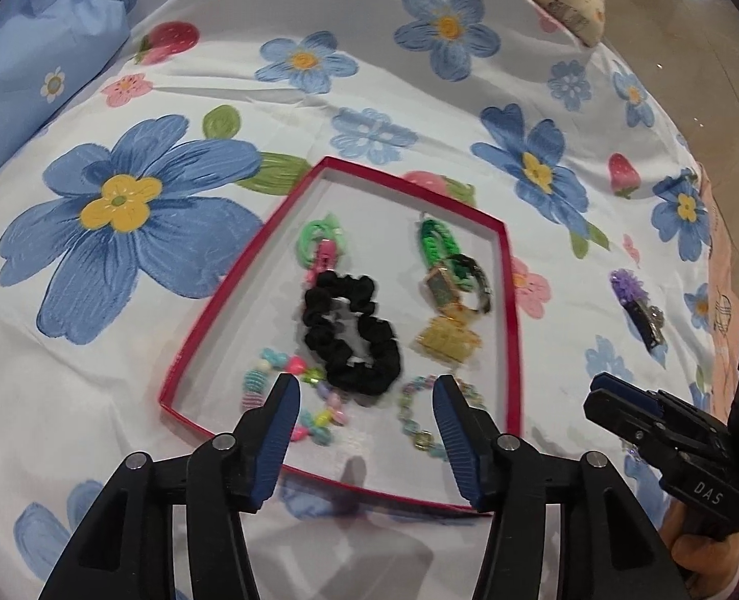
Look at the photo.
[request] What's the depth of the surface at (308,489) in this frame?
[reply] 15 centimeters or so.
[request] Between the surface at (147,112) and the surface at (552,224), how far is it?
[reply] Estimated: 57 centimeters.
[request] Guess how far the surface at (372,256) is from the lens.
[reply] Somewhere near 28 centimeters.
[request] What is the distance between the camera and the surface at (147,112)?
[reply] Depth: 27 centimeters.
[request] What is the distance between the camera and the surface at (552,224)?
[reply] I'd say 39 centimeters.
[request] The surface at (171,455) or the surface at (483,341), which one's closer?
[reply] Looks like the surface at (171,455).
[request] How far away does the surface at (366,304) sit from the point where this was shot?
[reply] About 21 centimeters from the camera.
